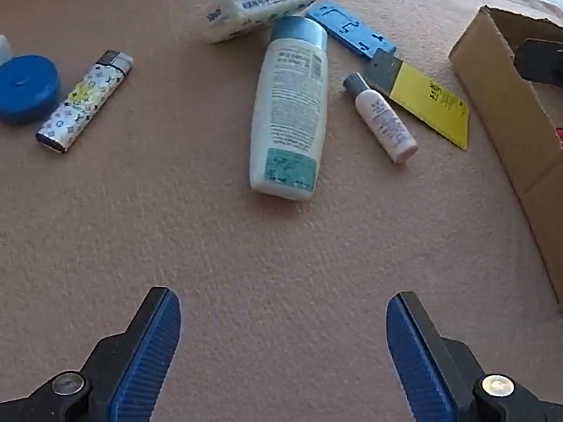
Input: In a left-to-right mirrored copy of this picture, which half holds the part of the cardboard box located at (522, 113): right or left?
Output: left
Input: A puck slides from the cardboard box located at (522, 113) horizontally toward the right border of the image. Will it go over the image's central vertical line?
Output: no
